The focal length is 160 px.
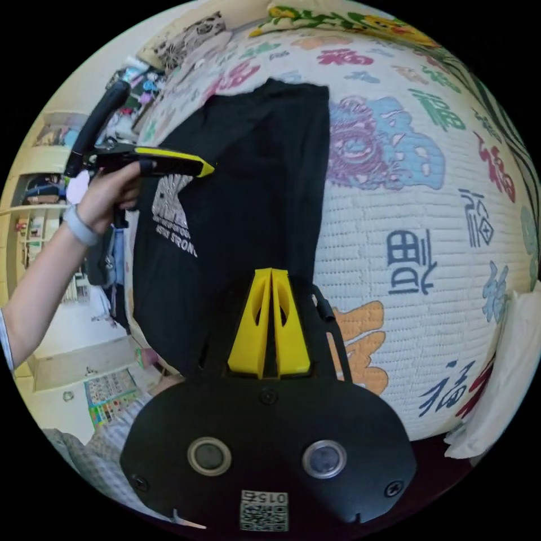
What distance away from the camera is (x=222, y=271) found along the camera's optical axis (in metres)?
0.201

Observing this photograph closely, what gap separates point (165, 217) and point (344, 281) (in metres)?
0.330

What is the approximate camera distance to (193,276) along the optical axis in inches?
9.00

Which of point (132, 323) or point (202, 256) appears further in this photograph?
point (132, 323)

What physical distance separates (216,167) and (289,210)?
0.459 ft

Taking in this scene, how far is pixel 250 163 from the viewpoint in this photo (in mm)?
169

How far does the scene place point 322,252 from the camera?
5.65 inches

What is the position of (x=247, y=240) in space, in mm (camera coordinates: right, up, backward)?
(-28, 39, -179)

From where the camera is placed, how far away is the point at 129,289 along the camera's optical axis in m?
0.440

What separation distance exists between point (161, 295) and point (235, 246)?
22.6 cm

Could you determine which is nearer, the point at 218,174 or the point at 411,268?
the point at 411,268

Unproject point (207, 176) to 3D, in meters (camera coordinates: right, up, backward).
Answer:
(-0.098, 0.148, -0.202)

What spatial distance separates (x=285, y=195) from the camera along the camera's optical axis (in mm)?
154

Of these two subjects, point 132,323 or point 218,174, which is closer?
point 218,174

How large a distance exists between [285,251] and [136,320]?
21.64 inches

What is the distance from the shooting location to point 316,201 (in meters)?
0.141

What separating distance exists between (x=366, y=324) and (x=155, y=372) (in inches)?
80.52

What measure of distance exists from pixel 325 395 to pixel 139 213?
0.527 metres

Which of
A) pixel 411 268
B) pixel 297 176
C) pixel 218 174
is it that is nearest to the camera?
pixel 411 268

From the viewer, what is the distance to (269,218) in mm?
165

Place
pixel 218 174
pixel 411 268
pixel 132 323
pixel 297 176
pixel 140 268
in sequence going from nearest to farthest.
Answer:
pixel 411 268 → pixel 297 176 → pixel 218 174 → pixel 140 268 → pixel 132 323

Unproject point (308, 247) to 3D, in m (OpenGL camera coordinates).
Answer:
(0.035, 0.026, -0.149)

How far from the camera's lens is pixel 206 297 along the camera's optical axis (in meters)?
0.219
